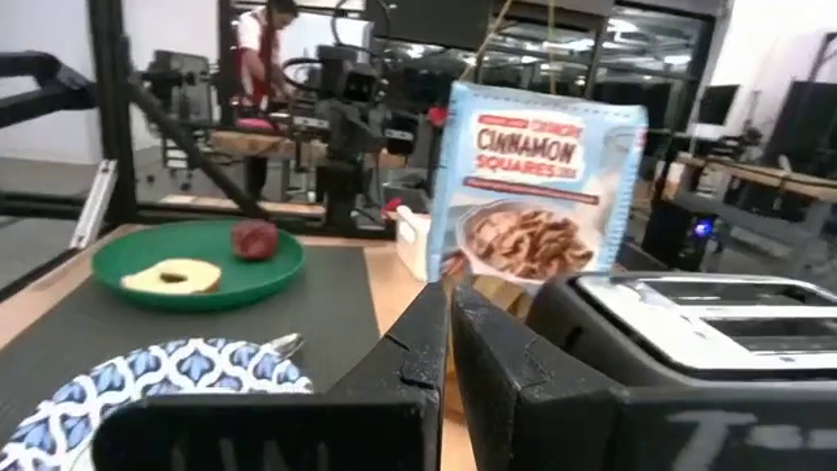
### how wide would u say the red fruit is
(A) 2.5 in
(B) 1.6 in
A

### How far is the blue-and-white patterned bowl from me, looking through this camera?
(A) 14.1 in
(B) 8.7 in
A

